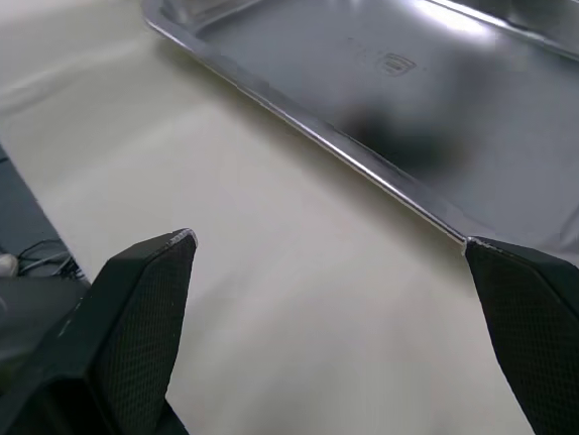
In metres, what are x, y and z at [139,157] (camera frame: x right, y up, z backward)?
(-0.079, 0.032, -0.212)

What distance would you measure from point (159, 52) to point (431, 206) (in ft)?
0.72

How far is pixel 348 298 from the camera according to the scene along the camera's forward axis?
0.16 m

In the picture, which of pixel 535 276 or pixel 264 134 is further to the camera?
pixel 264 134

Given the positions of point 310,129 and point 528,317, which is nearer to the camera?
point 528,317

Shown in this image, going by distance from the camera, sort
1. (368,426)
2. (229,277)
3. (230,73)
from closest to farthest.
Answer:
(368,426), (229,277), (230,73)

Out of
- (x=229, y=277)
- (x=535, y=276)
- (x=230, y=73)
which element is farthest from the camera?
(x=230, y=73)

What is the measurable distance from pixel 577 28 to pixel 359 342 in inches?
9.61

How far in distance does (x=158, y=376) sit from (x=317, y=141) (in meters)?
0.13

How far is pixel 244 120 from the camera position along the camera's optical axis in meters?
0.22

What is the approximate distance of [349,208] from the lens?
18.2 cm

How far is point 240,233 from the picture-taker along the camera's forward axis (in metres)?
0.18

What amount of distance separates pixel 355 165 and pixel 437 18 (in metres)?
0.18

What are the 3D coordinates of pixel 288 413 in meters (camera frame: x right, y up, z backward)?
(0.000, -0.066, -0.132)

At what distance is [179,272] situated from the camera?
90mm

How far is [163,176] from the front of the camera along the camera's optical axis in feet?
0.67

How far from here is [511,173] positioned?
0.605 feet

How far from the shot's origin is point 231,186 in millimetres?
196

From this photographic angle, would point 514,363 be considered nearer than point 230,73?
Yes

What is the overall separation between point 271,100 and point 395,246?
0.09m

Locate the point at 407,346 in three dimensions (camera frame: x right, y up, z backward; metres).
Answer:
(0.042, -0.046, -0.138)

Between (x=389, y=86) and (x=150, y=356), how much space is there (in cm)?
20.9

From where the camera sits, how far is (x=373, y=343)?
14.2 centimetres
